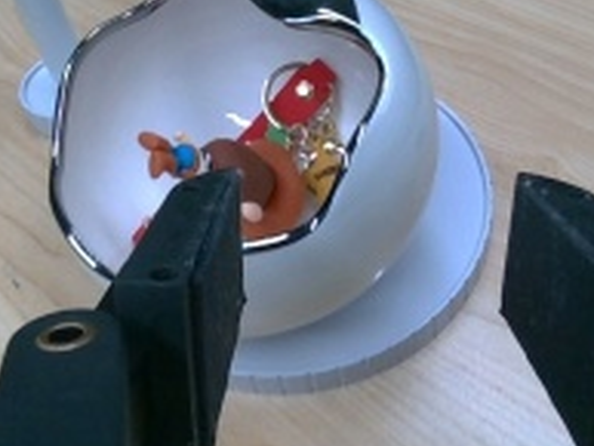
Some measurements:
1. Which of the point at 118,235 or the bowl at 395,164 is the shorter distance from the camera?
the bowl at 395,164
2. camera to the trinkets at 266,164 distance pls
25.2 centimetres
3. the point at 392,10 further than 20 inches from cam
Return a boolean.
false
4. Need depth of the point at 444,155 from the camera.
28.8 centimetres
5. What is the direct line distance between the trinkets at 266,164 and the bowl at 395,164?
7.6 centimetres
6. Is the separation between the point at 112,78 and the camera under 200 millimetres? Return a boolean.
false
